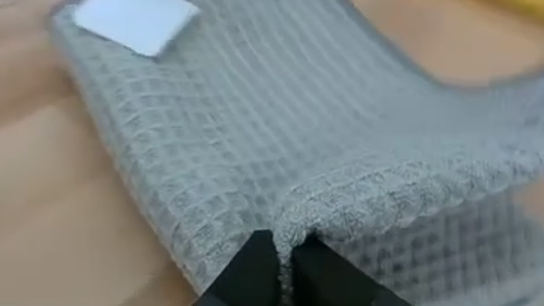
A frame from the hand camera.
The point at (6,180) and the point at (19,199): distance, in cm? Straight line: 1.0 cm.
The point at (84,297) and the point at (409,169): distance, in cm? Straight line: 9.9 cm.
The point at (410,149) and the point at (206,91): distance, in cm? Straight line: 8.9 cm.
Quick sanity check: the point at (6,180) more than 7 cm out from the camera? Yes.
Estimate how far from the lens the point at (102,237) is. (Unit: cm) Close to 15.1 cm.
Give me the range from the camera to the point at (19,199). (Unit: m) About 0.155 m from the camera.
